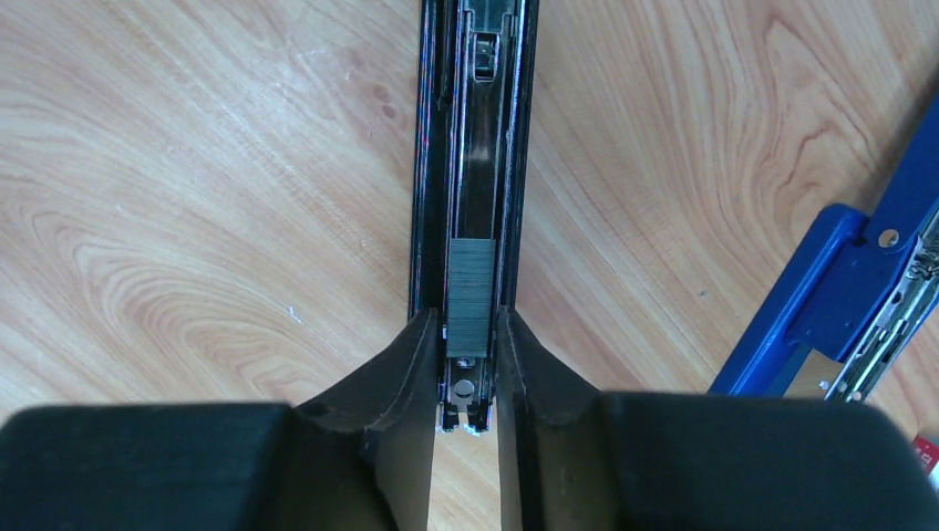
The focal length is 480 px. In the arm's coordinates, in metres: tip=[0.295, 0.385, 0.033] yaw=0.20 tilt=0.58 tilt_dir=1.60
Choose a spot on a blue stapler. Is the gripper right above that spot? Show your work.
Blue stapler: at (852, 298)
Going straight down, the gripper lands at: (445, 320)
Gap right in the picture ~ 0.131 m
Gap up in the picture ~ 0.003 m
Picture right, in the arm's axes = (cos(yaw), sin(yaw)) = (cos(0.20), sin(0.20)) = (0.980, 0.199)
Picture up, in the arm's axes = (-sin(yaw), cos(yaw)) = (-0.199, 0.980)
Move = gap right * picture right + gap up * picture up = 0.131 * (0.980, 0.199) + 0.003 * (-0.199, 0.980) = (0.128, 0.029) m
Goal = tip + move = (0.295, 0.385) + (0.128, 0.029) = (0.423, 0.414) m
Length of the move = sqrt(0.128**2 + 0.029**2) = 0.131 m
Lined up (within 0.02 m)? 0.131 >= 0.02, so no
